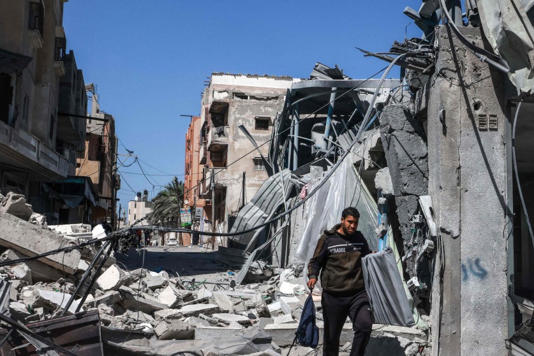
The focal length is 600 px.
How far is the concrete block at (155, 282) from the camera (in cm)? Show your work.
Edge pixels: (142, 278), (166, 282)
True size ≈ 40.6 cm
Size in the image = √((166 − 142)² + (282 − 278)²) = 24 px
Depth = focal length × true size ÷ size in the image = 600 × 40.6 ÷ 24 = 1015.0 cm
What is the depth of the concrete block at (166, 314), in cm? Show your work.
Edge pixels: (153, 314), (182, 313)
True size ≈ 37.6 cm
Size in the image = √((182 − 153)² + (314 − 313)²) = 29 px
Depth = focal length × true size ÷ size in the image = 600 × 37.6 ÷ 29 = 777.9 cm
